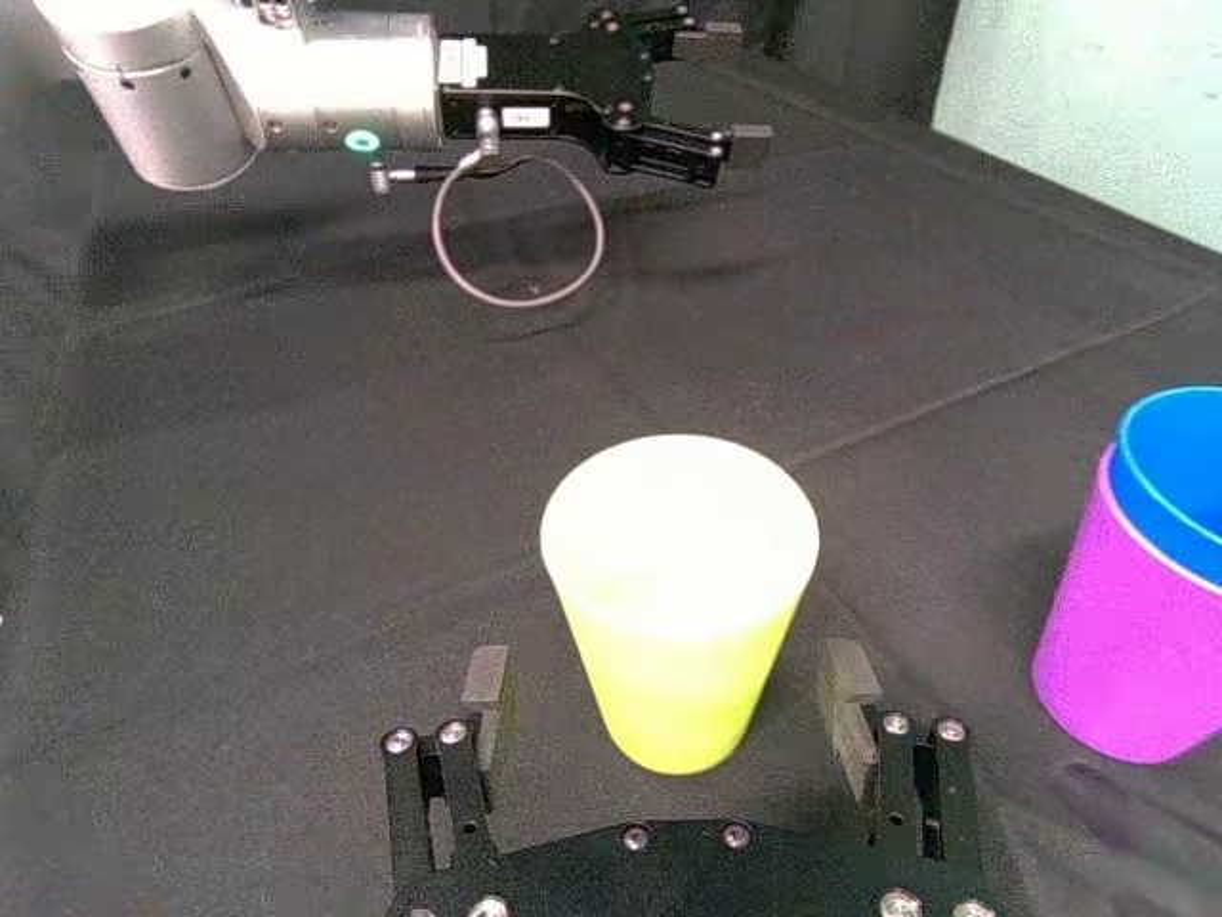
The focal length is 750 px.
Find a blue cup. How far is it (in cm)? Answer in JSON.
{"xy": [1169, 444], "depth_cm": 19.3}
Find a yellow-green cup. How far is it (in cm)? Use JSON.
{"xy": [715, 533], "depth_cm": 20.1}
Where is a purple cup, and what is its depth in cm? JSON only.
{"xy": [1127, 669], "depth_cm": 18.8}
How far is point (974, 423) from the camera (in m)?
0.322
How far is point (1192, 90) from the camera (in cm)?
64.5
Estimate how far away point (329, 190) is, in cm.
52.8
